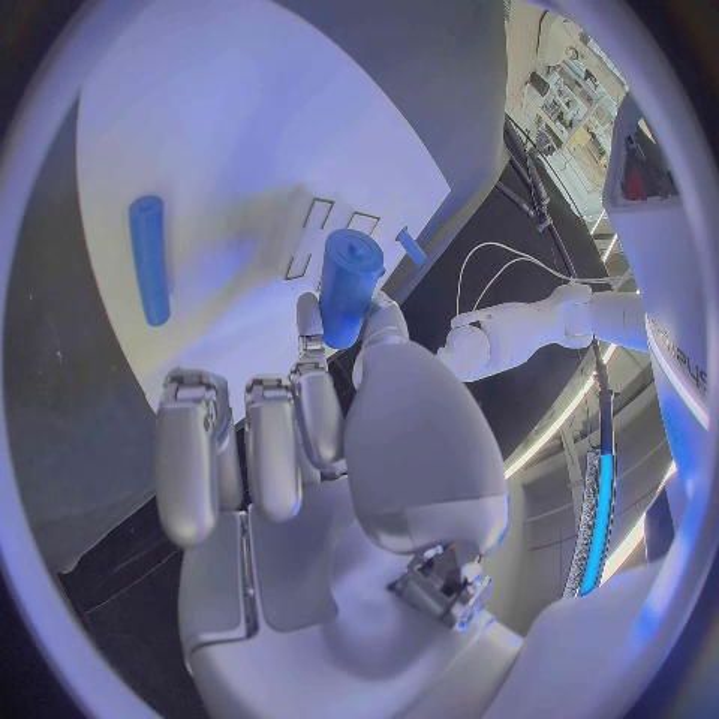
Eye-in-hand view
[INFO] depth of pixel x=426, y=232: 33.8 cm
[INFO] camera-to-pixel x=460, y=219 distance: 47.2 cm
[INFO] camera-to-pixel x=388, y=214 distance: 20.0 cm
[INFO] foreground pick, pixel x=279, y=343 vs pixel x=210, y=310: pixel x=210, y=310
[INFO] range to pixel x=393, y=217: 21.2 cm
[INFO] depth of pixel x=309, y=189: 10.9 cm
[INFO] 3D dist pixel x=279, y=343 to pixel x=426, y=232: 30.6 cm
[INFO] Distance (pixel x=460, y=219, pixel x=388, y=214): 42.6 cm
